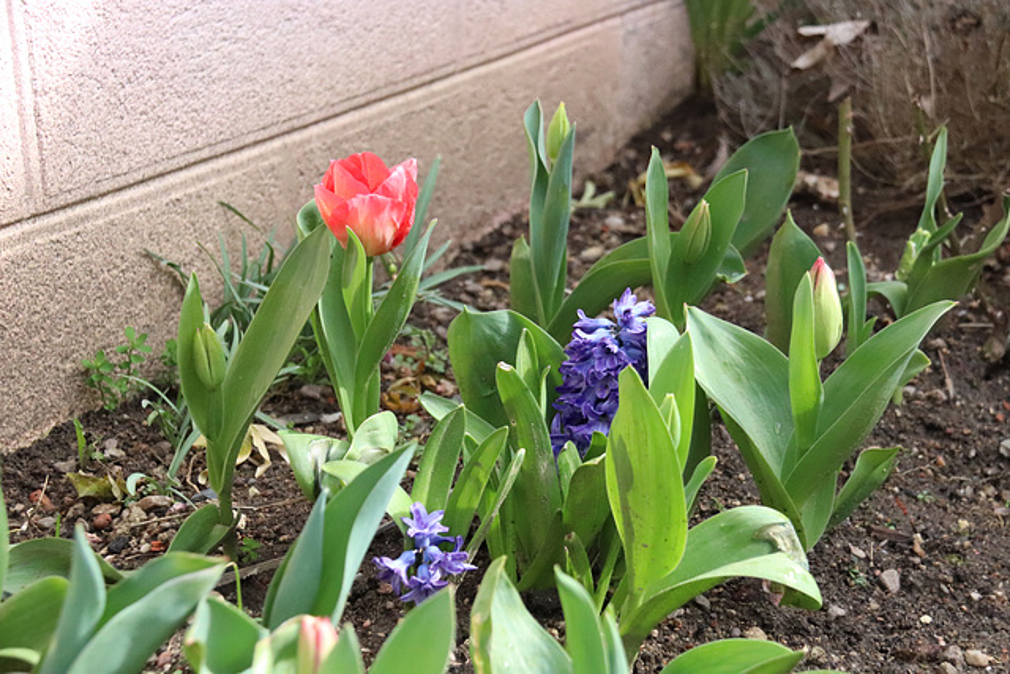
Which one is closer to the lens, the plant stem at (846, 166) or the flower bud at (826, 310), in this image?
the flower bud

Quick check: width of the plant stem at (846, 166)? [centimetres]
about 1 centimetre

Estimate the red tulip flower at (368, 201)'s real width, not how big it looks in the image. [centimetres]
about 6 centimetres

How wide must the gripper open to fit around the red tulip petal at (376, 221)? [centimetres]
about 4 centimetres

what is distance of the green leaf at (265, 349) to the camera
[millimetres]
about 1072 millimetres

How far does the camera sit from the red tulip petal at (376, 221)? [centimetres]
about 107 centimetres

